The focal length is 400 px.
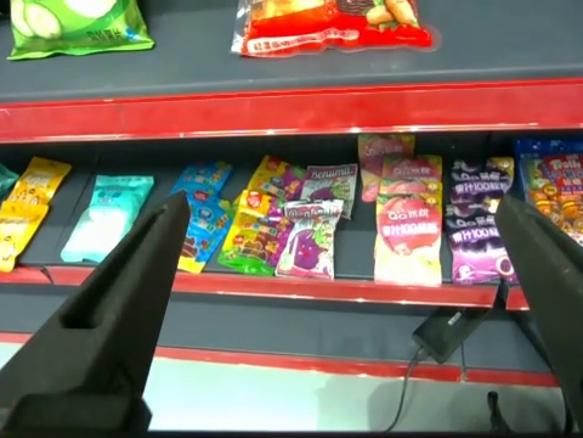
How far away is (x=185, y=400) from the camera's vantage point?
1088 millimetres

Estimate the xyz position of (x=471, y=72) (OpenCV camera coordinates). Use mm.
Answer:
(149, -120, 320)

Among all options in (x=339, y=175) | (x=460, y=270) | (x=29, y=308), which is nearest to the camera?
(x=460, y=270)

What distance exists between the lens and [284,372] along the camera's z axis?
1.062 m

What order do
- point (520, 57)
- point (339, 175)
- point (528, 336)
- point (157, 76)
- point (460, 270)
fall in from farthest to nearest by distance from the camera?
point (528, 336) → point (339, 175) → point (460, 270) → point (157, 76) → point (520, 57)

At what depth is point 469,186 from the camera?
2.349ft

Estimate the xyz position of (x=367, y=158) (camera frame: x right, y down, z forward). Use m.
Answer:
(0.154, -0.119, 0.792)

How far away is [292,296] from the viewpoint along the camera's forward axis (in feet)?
2.407

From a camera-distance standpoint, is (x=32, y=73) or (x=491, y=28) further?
(x=32, y=73)

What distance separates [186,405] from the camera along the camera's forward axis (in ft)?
3.552

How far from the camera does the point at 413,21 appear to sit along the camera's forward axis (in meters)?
0.343

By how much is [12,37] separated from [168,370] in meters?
0.903

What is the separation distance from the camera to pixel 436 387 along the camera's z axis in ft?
3.190

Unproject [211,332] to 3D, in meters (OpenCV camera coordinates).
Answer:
(-0.212, 0.309, 1.081)

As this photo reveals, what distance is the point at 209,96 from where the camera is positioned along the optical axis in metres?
0.373

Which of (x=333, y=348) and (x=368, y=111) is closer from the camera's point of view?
(x=368, y=111)

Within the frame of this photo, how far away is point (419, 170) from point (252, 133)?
1.518 ft

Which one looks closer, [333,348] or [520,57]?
[520,57]

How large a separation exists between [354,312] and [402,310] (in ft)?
0.413

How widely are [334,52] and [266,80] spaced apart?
0.068 metres

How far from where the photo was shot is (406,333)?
980 mm

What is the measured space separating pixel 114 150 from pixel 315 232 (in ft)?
1.827

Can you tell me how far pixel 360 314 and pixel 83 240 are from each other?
67.4 centimetres
